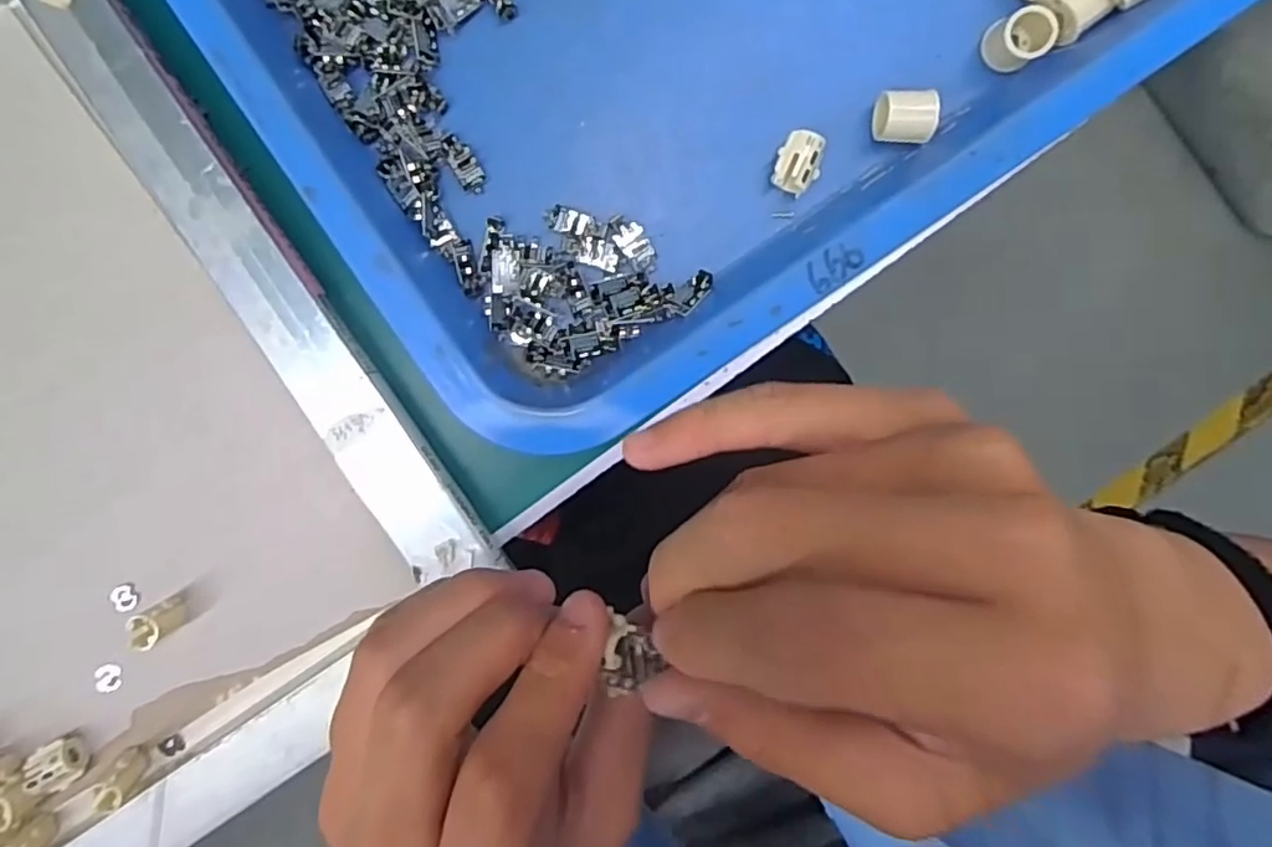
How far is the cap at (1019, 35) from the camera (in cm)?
27.3
